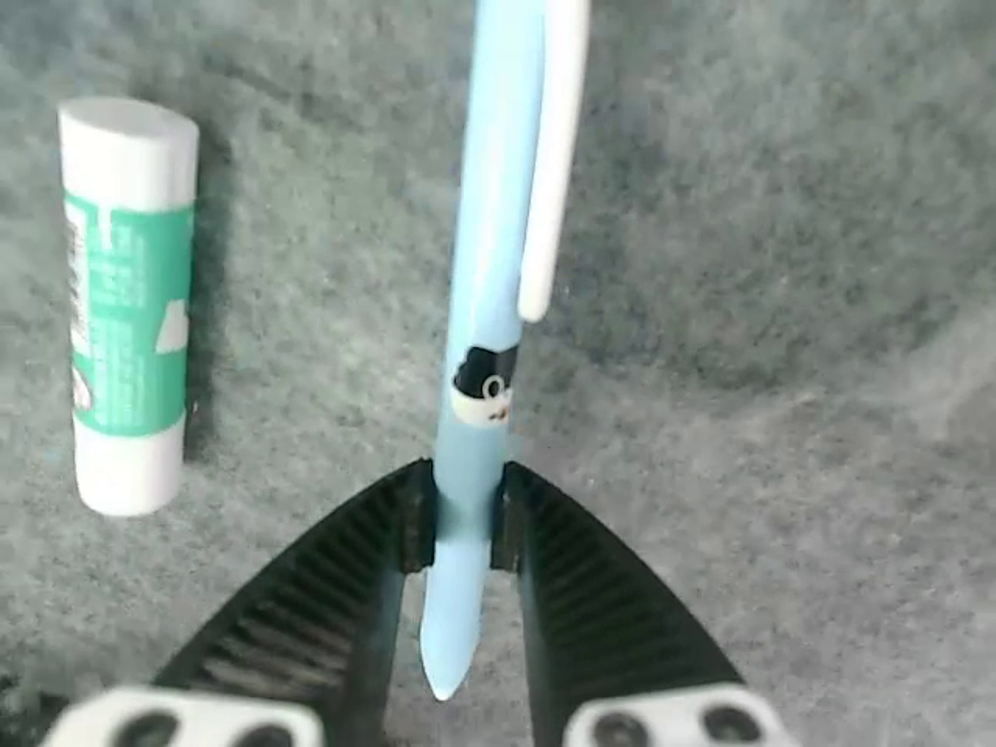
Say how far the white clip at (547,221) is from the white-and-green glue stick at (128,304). Looks like 8.2 centimetres.
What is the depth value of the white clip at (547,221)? Maybe 10.2 centimetres.
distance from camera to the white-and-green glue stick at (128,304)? I'd say 13.2 centimetres.
